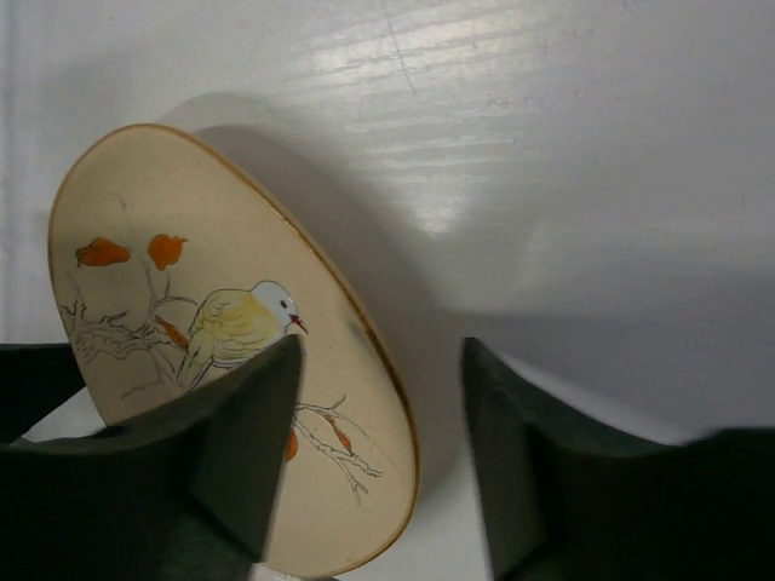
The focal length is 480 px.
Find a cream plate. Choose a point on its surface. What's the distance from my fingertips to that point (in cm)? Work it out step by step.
Where the fingertips would meet: pixel (380, 347), depth ~ 14.9 cm
Cream plate: pixel (182, 269), depth ~ 19.1 cm
Forward = object depth - fingertip depth = 19.1 - 14.9 = 4.2 cm
Right of the fingertips ~ -8.2 cm
Down from the fingertips ~ -2.6 cm
Straight-line distance = sqrt(forward**2 + right**2 + down**2) = sqrt(4.2**2 + (-8.2)**2 + (-2.6)**2) = 9.6 cm
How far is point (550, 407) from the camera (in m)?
0.09
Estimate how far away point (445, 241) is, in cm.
14.9
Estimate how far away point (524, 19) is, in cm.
11.7
